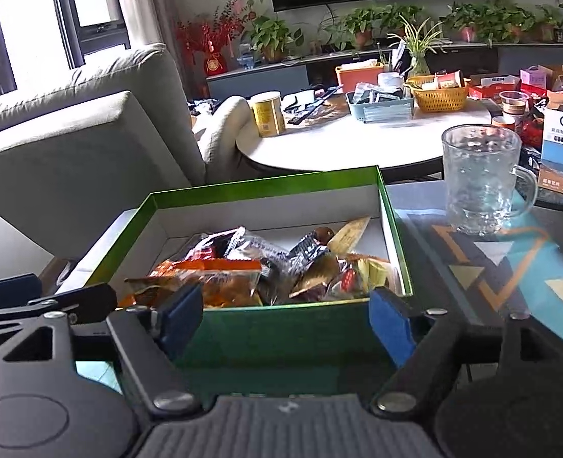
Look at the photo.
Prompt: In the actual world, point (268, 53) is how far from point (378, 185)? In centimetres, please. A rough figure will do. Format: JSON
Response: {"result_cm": 220}

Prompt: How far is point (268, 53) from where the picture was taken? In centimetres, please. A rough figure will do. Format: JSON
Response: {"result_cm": 230}

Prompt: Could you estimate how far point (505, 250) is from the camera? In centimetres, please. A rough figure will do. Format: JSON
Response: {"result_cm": 34}

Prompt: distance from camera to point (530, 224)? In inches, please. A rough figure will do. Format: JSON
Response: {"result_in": 14}

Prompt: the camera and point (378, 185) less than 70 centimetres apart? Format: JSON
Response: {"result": true}

